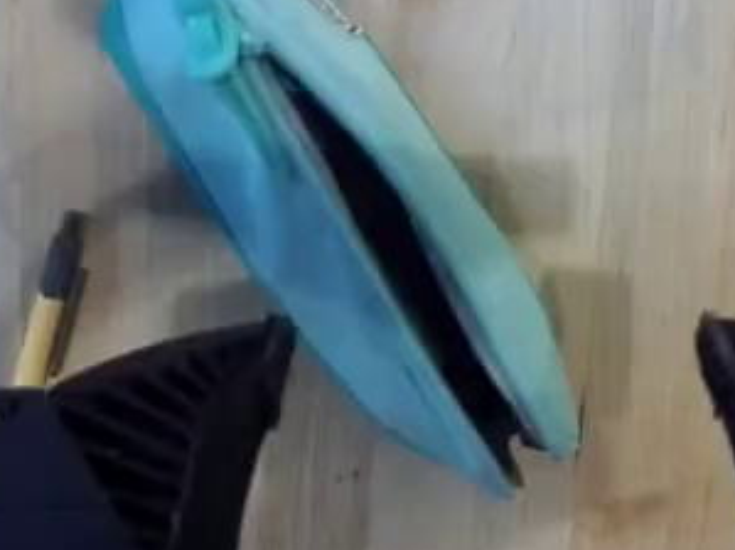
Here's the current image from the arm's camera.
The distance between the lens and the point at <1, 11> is fourteen inches.
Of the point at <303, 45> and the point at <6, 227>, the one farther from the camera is the point at <6, 227>.
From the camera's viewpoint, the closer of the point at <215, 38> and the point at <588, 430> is the point at <215, 38>.
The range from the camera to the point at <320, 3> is twelve inches.
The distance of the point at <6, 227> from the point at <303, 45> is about six inches.
